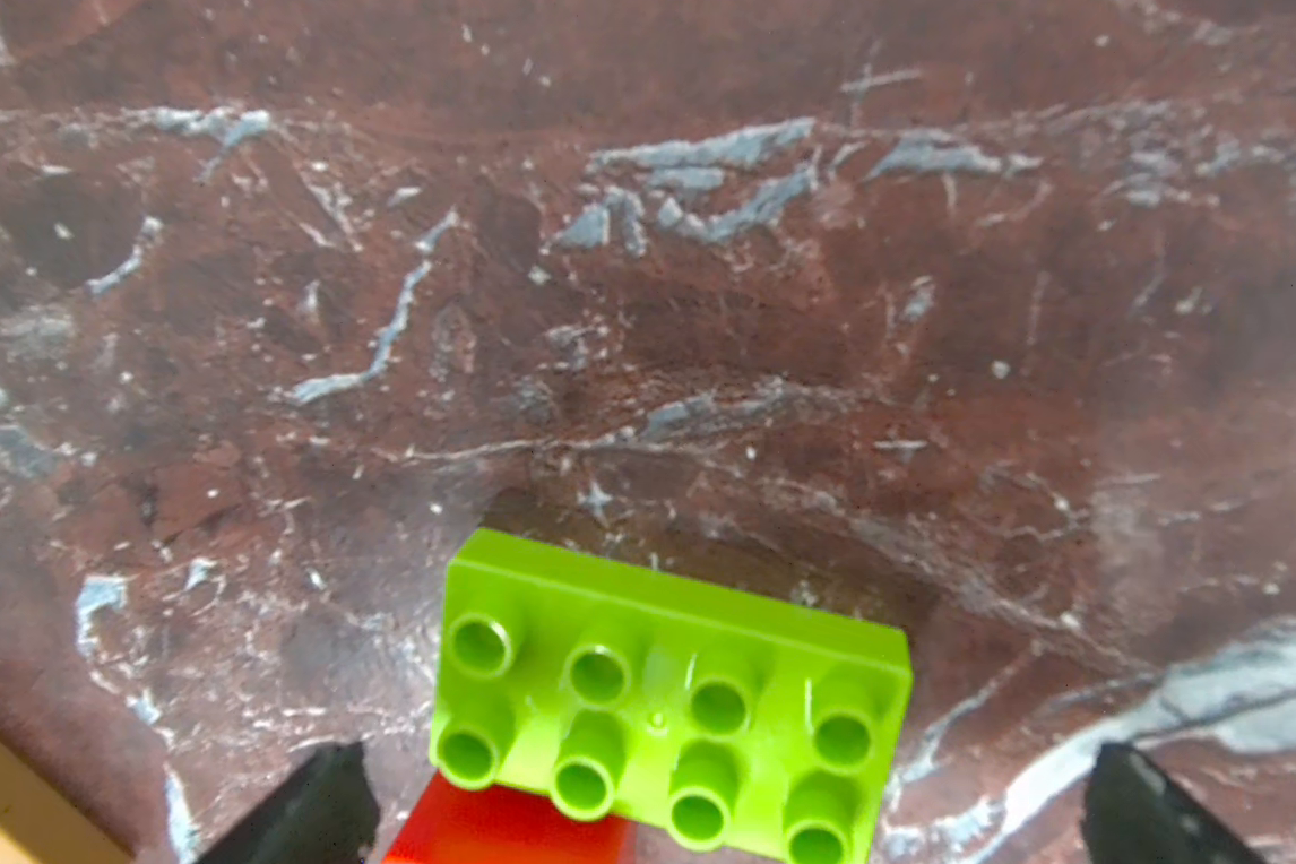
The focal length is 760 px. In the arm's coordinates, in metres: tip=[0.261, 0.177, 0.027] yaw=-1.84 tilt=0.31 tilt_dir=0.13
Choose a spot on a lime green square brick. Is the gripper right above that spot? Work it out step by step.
Lime green square brick: at (690, 707)
Going straight down, the gripper lands at: (729, 769)
Gap right in the picture ≈ -0.005 m
Gap up in the picture ≈ 0.007 m
Picture right, in the arm's axes = (cos(yaw), sin(yaw)) = (cos(-1.84), sin(-1.84)) = (-0.266, -0.964)
Picture up, in the arm's axes = (-sin(yaw), cos(yaw)) = (0.964, -0.266)
Move = gap right × picture right + gap up × picture up = -0.005 × (-0.266, -0.964) + 0.007 × (0.964, -0.266) = (0.008, 0.003) m
New position = tip + move = (0.261, 0.177) + (0.008, 0.003) = (0.269, 0.180) m
Length of the move = √(0.008² + 0.003²) = 0.009 m
Lined up (within 0.02 m)? 0.009 < 0.02, so yes
